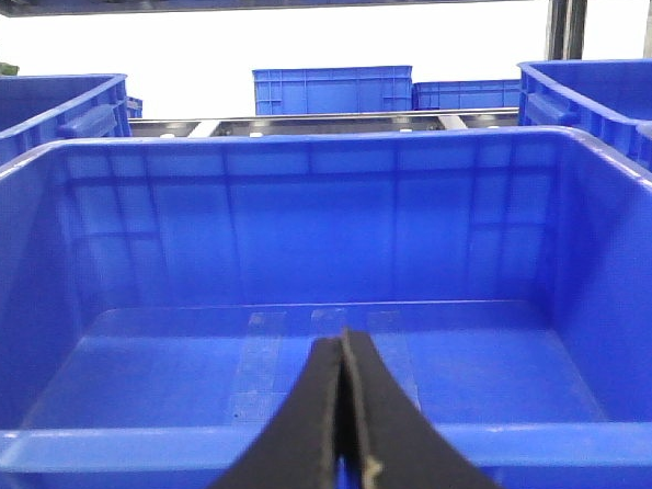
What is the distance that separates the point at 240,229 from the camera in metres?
0.451

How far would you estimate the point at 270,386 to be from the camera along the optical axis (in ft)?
1.304

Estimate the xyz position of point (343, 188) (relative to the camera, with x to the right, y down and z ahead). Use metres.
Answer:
(0.014, -0.046, 0.431)

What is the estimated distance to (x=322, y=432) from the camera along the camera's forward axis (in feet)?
0.256

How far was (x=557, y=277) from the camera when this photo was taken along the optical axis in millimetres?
425

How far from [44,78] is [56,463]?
2.219 ft

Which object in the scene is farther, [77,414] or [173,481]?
[77,414]

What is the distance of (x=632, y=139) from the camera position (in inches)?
16.28

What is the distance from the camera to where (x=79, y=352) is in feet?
1.444

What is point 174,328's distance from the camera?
464mm

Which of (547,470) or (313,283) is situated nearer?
(547,470)

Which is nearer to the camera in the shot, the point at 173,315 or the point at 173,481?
the point at 173,481

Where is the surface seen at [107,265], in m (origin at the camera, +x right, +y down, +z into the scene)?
(-0.187, 0.018, 0.470)

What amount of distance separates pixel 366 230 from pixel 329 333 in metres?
0.091

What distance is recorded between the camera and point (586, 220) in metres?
0.375

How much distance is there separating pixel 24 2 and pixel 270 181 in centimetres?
170.4

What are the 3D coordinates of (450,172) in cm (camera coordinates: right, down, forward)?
(9.9, -5.7, 42.3)

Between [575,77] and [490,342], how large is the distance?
0.431 metres

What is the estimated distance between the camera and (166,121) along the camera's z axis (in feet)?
3.429

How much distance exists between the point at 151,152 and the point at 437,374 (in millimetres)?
277

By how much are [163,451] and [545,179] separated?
0.357 meters

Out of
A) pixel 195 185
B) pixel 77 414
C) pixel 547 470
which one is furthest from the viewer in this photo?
pixel 195 185

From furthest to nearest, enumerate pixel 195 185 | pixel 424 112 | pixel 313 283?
pixel 424 112
pixel 313 283
pixel 195 185
